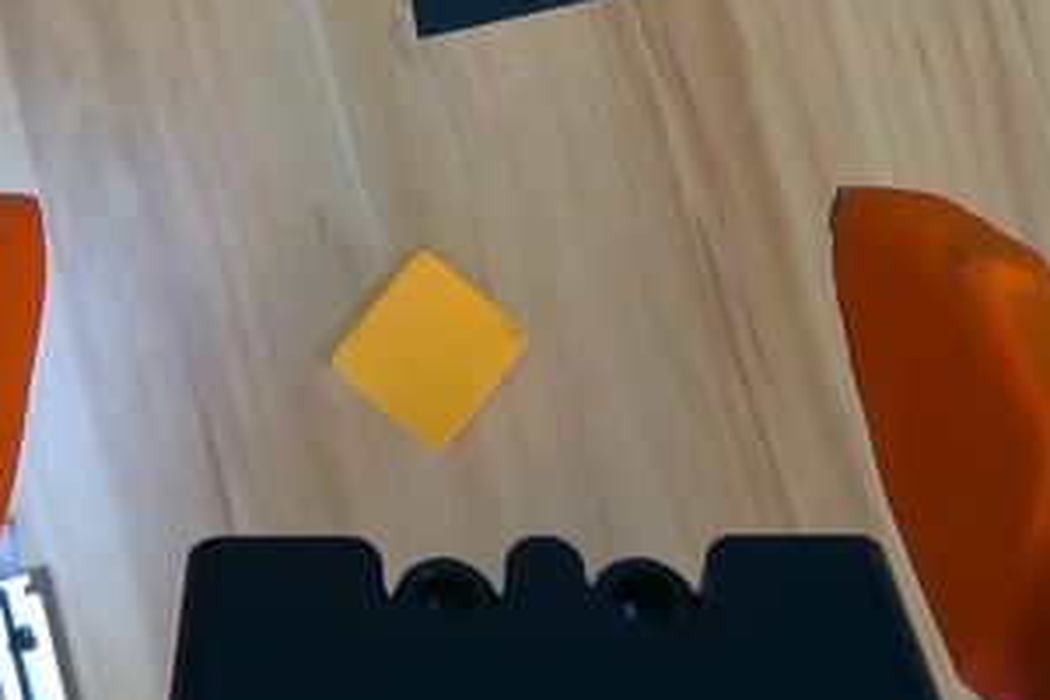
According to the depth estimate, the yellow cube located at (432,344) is 38.2 centimetres from the camera.
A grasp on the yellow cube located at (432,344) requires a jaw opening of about 4.0 centimetres.
